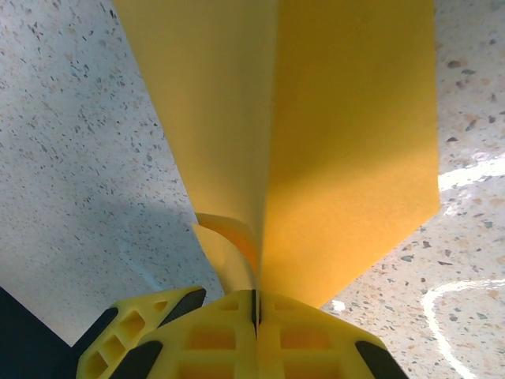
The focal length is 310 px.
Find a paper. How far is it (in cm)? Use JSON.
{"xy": [295, 106], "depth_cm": 9.4}
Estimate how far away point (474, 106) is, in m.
0.078
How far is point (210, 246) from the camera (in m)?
0.165
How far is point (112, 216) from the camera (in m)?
0.196
